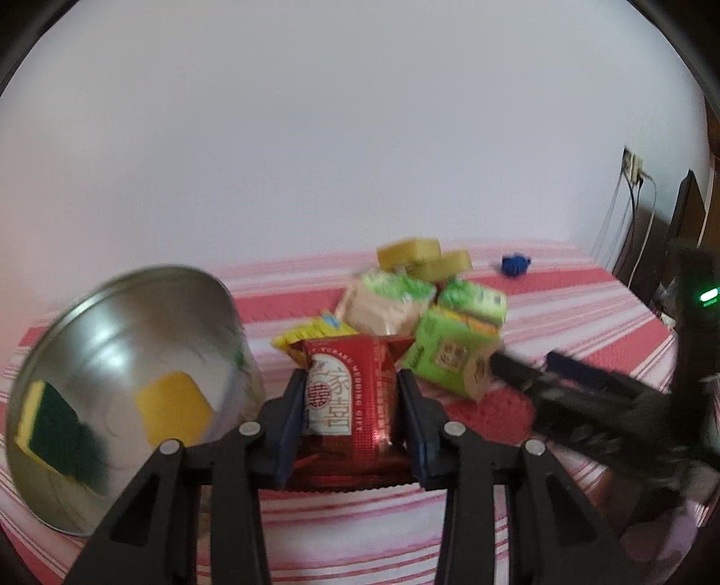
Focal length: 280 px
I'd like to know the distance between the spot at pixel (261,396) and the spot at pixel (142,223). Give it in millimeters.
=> 315 millimeters.
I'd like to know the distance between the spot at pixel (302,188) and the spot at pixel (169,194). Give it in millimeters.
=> 185 millimeters.
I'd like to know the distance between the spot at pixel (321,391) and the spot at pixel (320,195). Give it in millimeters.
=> 306 millimeters.
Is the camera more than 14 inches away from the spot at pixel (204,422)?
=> No.
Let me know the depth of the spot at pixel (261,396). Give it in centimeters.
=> 17.9 centimeters.
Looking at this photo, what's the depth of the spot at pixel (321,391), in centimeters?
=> 9.9 centimeters.
